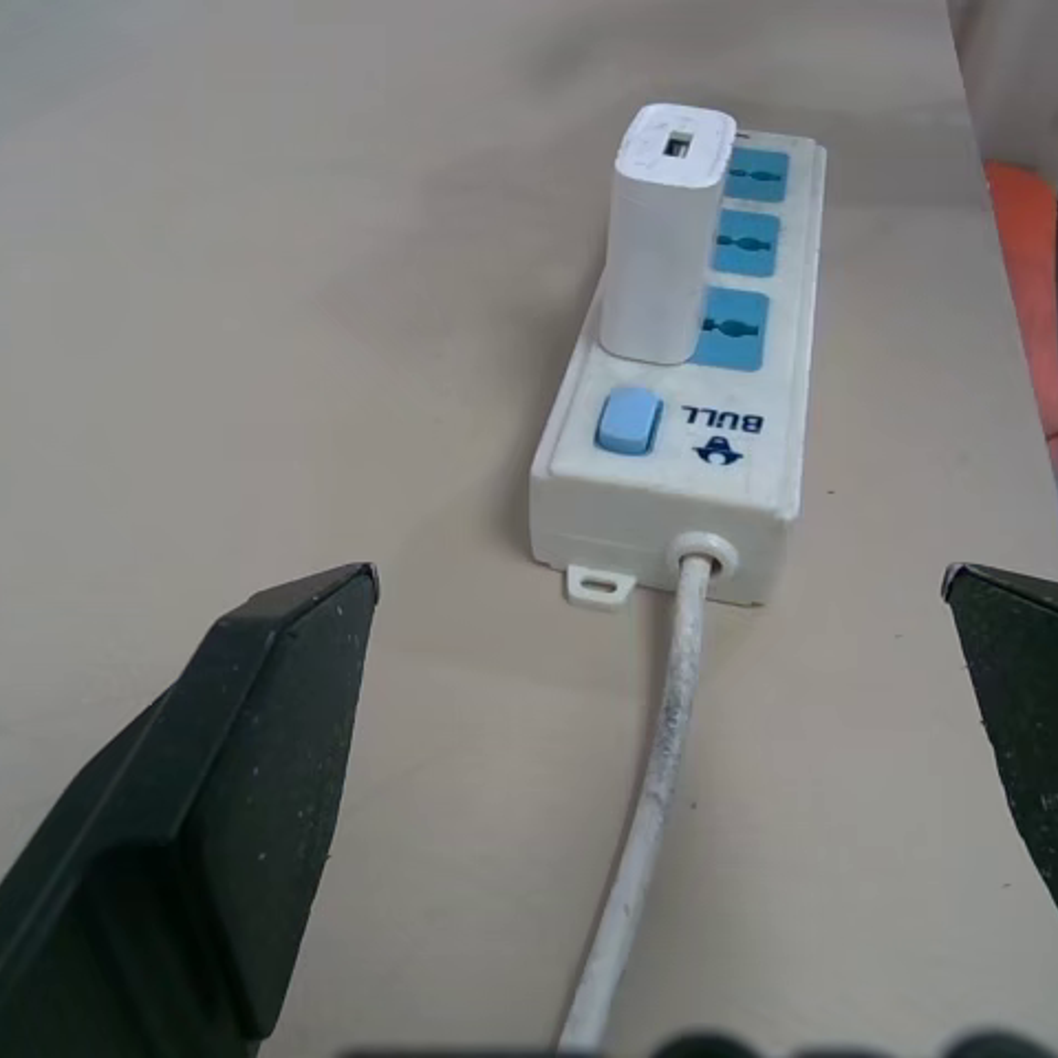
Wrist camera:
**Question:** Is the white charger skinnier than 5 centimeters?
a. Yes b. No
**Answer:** a

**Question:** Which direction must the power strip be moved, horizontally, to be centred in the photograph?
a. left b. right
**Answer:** a

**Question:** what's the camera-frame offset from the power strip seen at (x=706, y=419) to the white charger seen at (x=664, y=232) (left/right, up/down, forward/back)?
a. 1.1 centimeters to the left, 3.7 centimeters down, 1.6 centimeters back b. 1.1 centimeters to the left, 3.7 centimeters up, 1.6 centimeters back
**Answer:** b

